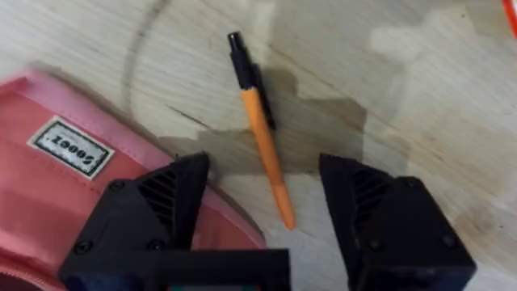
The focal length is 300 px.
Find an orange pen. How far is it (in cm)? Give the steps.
Position in the image: (260, 131)
Opposite edges: (252, 133), (275, 127)
Size in pixels = sqrt((275 - 252)^2 + (133 - 127)^2) = 24 px
True size ≈ 1.5 cm
Depth = focal length * true size / size in pixels = 300 * 1.5 / 24 = 18.8 cm
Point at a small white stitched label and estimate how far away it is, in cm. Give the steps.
Position in the image: (69, 145)
Opposite edges: (62, 162), (81, 130)
Size in pixels = sqrt((81 - 62)^2 + (162 - 130)^2) = 37 px
True size ≈ 2.1 cm
Depth = focal length * true size / size in pixels = 300 * 2.1 / 37 = 17.0 cm
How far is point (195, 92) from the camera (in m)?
0.188
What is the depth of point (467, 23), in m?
0.169
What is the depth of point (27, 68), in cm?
18.3
